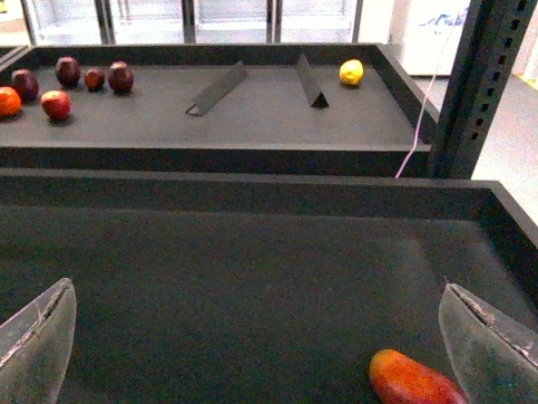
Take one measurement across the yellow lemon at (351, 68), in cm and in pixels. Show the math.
Physical size ≈ 8.0 cm
Opposite edges: (351, 59), (351, 87)
Size in the image = 87 − 59 = 28 px
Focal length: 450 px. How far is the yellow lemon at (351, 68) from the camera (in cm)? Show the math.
Depth = focal length × physical size / size in the image = 450 × 8.0 / 28 = 128.6 cm
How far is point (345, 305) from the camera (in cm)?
62.8
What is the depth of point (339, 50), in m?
1.444
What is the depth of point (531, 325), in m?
0.593
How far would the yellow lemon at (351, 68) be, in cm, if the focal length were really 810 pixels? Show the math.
Depth = focal length × physical size / size in the image = 810 × 8.0 / 28 = 231.4 cm
